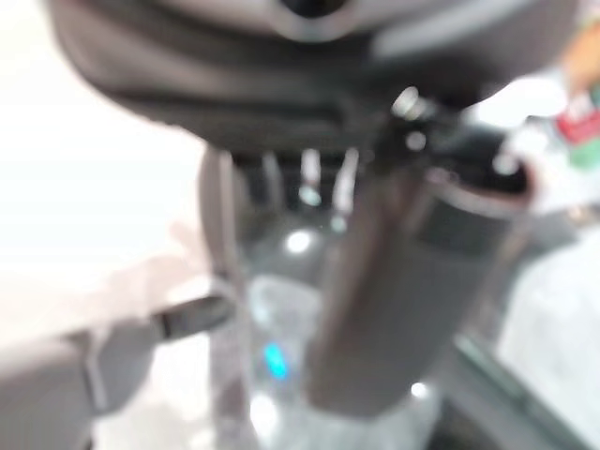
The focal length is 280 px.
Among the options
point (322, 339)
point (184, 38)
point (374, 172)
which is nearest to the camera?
point (184, 38)

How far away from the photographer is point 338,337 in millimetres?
77

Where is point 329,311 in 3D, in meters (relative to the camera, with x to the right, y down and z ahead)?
(0.004, 0.021, 0.078)

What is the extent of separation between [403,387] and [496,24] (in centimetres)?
8.0

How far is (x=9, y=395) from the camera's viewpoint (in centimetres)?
9.8

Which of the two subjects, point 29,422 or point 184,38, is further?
point 29,422

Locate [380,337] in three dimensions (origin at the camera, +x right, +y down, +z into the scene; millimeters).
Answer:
(17, 26, 70)

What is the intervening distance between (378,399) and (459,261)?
50mm

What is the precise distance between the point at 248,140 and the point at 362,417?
3.44 inches

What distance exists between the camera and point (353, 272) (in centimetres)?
6.9

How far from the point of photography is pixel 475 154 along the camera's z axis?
53 mm

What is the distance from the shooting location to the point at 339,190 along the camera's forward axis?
0.502 feet

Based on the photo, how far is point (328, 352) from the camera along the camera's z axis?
0.08m

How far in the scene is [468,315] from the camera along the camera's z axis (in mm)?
64

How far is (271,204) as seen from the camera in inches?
6.62

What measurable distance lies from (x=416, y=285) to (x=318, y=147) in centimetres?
4.3

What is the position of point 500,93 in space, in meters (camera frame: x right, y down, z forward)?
(0.033, -0.025, 0.050)

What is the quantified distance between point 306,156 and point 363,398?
9.1 centimetres

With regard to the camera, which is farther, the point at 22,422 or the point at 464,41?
the point at 22,422

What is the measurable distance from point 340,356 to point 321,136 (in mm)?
59

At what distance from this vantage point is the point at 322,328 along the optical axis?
0.08m

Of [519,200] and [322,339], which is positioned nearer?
[519,200]

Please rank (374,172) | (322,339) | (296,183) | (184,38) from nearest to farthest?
(184,38)
(374,172)
(322,339)
(296,183)
